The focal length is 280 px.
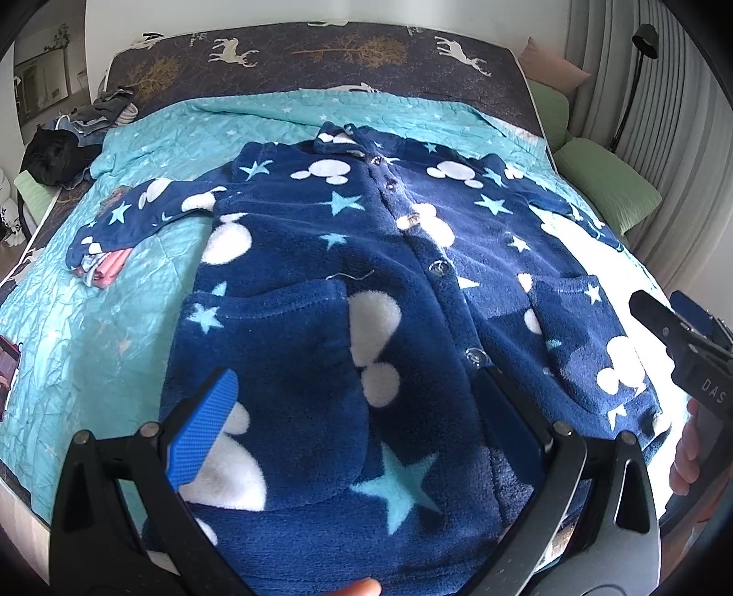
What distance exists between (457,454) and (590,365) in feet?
0.528

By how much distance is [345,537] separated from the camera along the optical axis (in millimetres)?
98

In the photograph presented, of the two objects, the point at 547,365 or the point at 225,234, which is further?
the point at 225,234

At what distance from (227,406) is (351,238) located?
17.0cm

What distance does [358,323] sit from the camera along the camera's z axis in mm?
180

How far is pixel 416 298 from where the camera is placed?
0.186 m

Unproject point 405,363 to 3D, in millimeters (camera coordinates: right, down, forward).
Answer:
(27, 38, 154)

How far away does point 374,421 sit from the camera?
140mm

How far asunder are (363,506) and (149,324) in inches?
8.41

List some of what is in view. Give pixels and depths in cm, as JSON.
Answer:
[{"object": "fleece jacket", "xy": [367, 284], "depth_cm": 20.1}]

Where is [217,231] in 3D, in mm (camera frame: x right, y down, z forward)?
(-132, -60, 243)

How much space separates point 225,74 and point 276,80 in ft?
0.719

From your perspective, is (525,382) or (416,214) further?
(416,214)

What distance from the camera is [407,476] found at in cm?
12.0

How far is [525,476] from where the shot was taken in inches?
2.59

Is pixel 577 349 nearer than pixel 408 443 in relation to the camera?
No

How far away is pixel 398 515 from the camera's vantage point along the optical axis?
0.348 feet

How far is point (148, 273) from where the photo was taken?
0.243m
